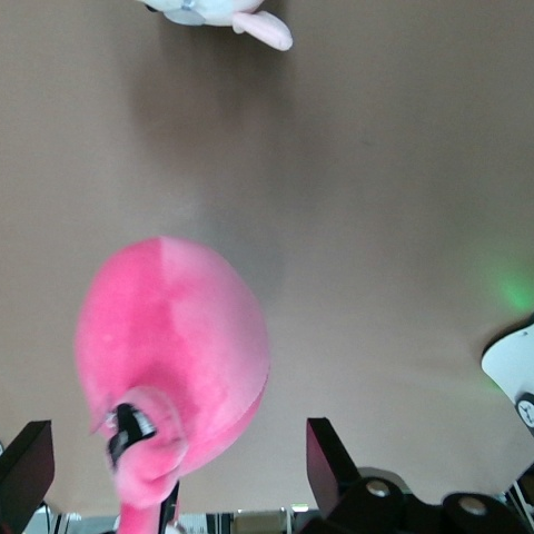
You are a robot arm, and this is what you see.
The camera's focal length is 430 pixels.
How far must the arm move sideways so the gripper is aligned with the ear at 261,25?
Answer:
4.7 cm to the right.
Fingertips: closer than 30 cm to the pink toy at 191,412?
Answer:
Yes.
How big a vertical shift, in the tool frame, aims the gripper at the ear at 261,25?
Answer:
20.3 cm up.
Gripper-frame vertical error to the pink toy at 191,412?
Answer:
5.6 cm down.
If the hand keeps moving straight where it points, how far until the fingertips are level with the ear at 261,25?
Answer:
13.7 cm.
